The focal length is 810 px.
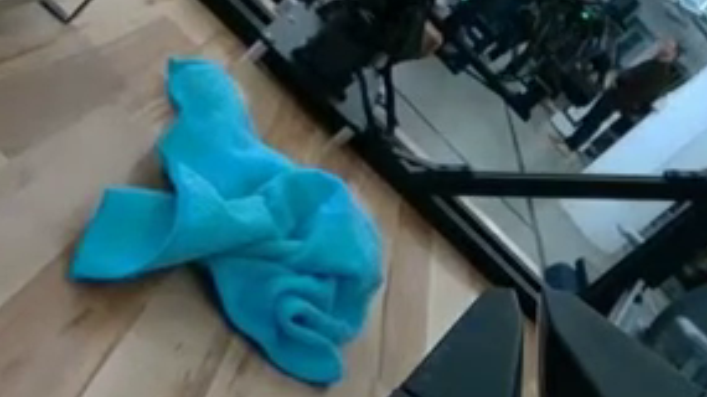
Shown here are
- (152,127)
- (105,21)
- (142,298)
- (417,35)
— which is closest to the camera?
(142,298)

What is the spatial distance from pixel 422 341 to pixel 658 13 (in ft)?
13.449

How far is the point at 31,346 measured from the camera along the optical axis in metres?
0.316

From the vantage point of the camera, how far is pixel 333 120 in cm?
76.3

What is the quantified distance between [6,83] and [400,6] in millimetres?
400

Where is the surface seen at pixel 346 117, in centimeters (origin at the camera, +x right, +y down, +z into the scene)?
(-0.4, -7.5, 75.9)

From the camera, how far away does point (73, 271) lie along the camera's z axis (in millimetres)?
359

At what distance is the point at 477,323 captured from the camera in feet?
0.296

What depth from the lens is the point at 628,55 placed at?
13.661 ft

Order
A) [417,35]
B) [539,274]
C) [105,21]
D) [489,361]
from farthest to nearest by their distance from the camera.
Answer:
[539,274], [417,35], [105,21], [489,361]

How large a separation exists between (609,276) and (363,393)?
42.2 centimetres

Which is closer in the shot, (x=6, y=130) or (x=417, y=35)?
(x=6, y=130)

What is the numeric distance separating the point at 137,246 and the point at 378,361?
0.624 feet

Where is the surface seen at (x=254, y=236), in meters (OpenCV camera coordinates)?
(-0.049, 0.020, 0.422)

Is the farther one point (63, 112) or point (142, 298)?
point (63, 112)

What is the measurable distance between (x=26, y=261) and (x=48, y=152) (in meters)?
0.081

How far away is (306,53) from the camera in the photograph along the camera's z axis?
77.3cm

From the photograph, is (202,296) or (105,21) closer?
(202,296)

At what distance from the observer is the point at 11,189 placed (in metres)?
0.370

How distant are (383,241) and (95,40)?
0.876 ft

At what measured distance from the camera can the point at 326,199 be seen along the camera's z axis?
1.596ft

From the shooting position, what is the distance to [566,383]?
3.32 inches

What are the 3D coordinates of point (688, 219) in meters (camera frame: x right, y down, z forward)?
(0.338, 0.021, 0.773)
